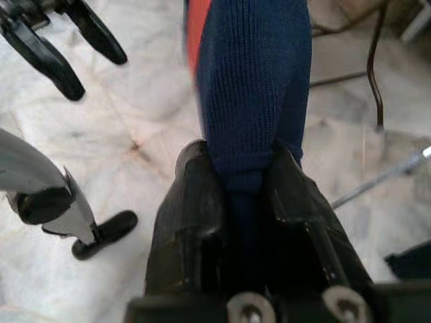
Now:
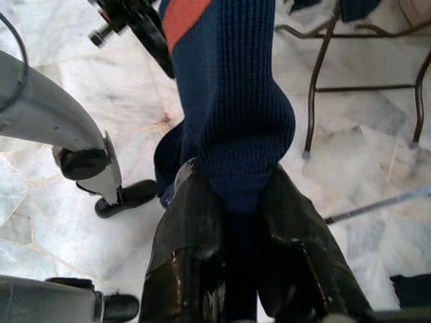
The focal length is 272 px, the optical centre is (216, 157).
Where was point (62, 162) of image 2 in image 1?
[19, 208]
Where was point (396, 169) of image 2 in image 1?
[368, 154]
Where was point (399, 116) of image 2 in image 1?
[359, 104]
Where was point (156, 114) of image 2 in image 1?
[124, 144]
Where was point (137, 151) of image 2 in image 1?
[110, 184]
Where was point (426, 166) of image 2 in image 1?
[395, 147]
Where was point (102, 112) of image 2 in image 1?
[67, 151]
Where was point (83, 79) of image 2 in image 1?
[42, 122]
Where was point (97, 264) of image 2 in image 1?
[84, 312]
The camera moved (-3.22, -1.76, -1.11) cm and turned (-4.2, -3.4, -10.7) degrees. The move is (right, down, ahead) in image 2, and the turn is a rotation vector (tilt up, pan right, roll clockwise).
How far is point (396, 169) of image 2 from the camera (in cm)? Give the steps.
Match in image 1: (368, 154)
Lens distortion: small
Without the rotation = (368, 154) rotated by (4.2, 3.4, 10.7) degrees = (389, 165)
Disparity in x = 389 - 396 = -7 px, too small to triangulate
Estimated depth ≈ 100.3 cm
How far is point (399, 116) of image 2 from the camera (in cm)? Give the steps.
Match in image 1: (359, 104)
Lens distortion: small
Without the rotation = (359, 104) rotated by (4.2, 3.4, 10.7) degrees = (392, 111)
Disparity in x = 392 - 399 = -7 px, too small to triangulate
Estimated depth ≈ 109.3 cm
